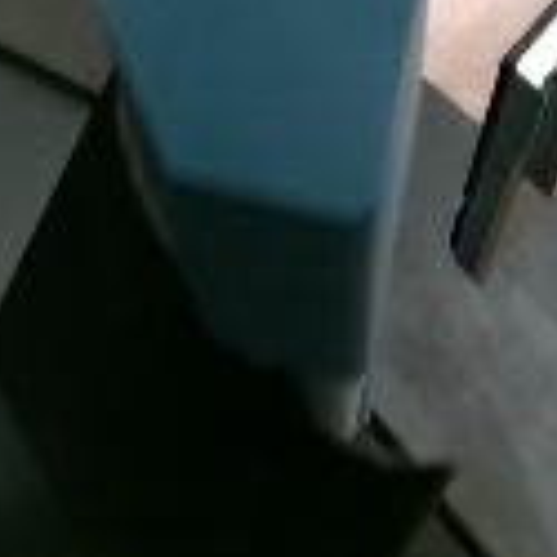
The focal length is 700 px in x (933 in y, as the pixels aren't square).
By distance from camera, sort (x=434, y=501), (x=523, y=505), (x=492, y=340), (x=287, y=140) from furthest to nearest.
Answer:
(x=492, y=340), (x=523, y=505), (x=434, y=501), (x=287, y=140)

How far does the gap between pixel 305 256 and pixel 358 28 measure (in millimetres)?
30

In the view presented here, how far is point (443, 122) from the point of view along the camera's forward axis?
50.1 cm

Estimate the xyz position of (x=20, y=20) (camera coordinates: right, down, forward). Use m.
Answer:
(-0.154, -0.116, 0.406)

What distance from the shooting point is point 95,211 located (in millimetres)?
188

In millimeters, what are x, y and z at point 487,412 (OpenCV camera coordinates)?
(114, 54, 386)

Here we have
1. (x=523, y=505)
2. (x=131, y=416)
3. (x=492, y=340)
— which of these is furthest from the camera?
(x=492, y=340)

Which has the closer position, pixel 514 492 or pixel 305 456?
pixel 305 456

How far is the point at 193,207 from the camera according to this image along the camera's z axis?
4.38 inches

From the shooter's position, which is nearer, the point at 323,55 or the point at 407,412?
the point at 323,55

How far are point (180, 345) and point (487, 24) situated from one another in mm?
509

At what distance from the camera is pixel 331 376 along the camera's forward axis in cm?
13.9

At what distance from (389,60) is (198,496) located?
90 millimetres

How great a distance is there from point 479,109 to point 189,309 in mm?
484

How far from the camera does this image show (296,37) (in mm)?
115

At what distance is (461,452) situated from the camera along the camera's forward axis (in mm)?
373

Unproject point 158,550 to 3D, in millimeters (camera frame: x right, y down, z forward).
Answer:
(-28, 48, 168)

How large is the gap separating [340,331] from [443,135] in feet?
1.293

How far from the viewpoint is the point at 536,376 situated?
1.308 ft

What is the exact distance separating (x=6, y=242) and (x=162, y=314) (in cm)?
11.4

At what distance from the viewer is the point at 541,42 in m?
0.105

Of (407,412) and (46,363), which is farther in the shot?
(407,412)

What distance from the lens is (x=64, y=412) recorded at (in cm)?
18.7
